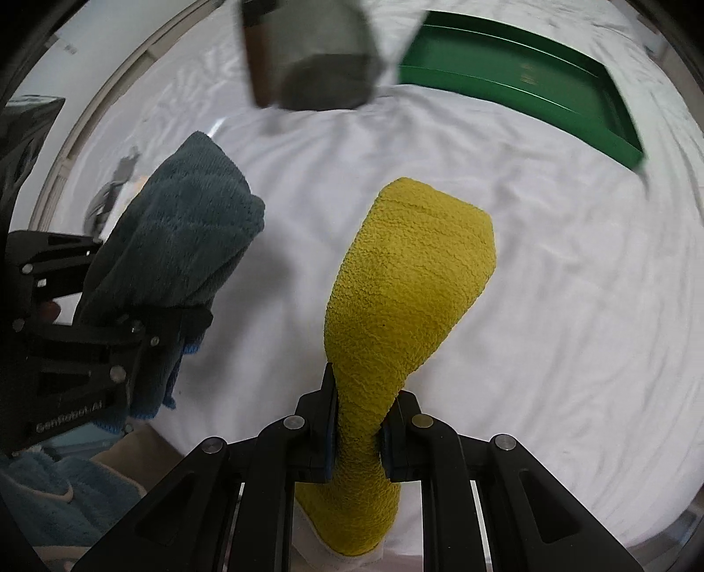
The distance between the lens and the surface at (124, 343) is 0.08 metres.
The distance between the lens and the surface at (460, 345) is 0.14 metres.
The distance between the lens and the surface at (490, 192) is 0.17 metres.
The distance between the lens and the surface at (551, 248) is 0.15 metres.
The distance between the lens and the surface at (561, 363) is 0.13 metres.
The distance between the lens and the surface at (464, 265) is 0.08 metres.
